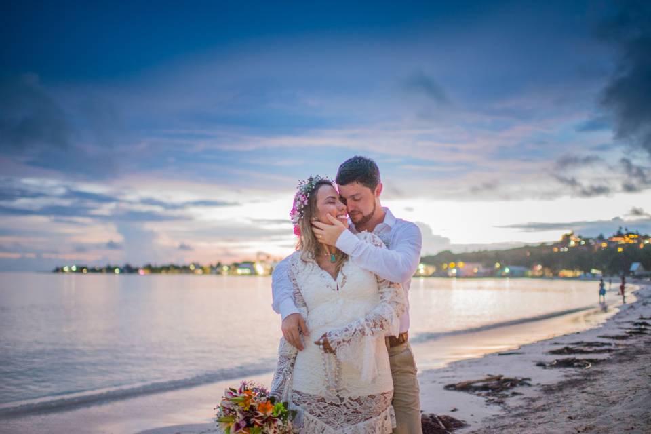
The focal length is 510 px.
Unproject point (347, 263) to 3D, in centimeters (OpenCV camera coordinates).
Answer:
(14, 30, 337)

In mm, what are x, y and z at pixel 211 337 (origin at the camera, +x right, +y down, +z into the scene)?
(-6313, 6690, 28547)

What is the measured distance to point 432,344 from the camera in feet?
73.6

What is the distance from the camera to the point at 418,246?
11.8 feet

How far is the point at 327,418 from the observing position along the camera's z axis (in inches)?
129

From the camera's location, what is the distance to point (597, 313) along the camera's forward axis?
3194 centimetres

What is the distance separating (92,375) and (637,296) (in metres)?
46.3

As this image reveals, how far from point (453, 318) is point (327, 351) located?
3647cm

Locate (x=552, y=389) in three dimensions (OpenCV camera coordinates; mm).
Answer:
(4154, 3161, 9406)

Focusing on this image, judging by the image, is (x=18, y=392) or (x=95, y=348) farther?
(x=95, y=348)

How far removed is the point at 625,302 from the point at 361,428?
43.1m

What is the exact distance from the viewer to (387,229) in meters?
3.93

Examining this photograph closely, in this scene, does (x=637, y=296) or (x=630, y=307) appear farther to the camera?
(x=637, y=296)

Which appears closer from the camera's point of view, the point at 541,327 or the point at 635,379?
the point at 635,379

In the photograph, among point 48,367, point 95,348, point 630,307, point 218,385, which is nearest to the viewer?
point 218,385

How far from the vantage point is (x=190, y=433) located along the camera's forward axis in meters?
9.17

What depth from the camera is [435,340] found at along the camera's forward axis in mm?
24734

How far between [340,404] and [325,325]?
0.51 meters

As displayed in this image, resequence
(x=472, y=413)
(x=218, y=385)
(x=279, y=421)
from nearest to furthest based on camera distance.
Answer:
(x=279, y=421) < (x=472, y=413) < (x=218, y=385)

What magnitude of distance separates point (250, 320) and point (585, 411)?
3284 cm

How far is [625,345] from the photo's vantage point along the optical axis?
14.8m

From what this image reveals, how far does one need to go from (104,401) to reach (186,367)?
5833mm

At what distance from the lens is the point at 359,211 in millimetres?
3893
